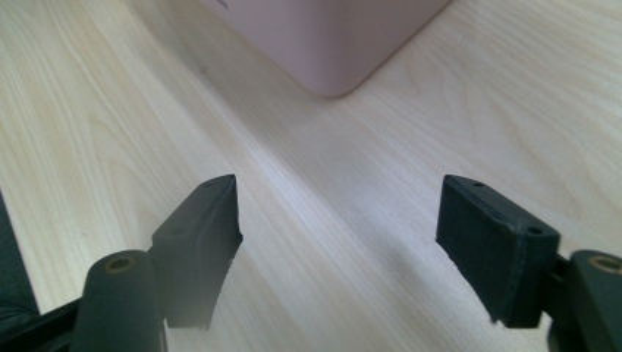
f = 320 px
Between the point at x=288, y=100 and the point at x=489, y=198, what's closest to the camera?
[a] the point at x=288, y=100
[b] the point at x=489, y=198
[b]
From the camera, how far is the point at x=37, y=91?
[a] 488mm
[b] 110mm
[c] 232mm
[c]
Next: depth of the point at x=156, y=38 minus depth of the point at x=150, y=314.
[a] 178mm
[b] 69mm
[c] 111mm
[d] 286mm
[a]
Looking at this photo, is the point at x=27, y=216 farther from the camera than the point at x=423, y=223?
[a] No
[b] Yes
[b]
Checking: how far is the point at x=288, y=100 from the point at x=150, y=314?
[a] 157mm
[b] 103mm
[a]
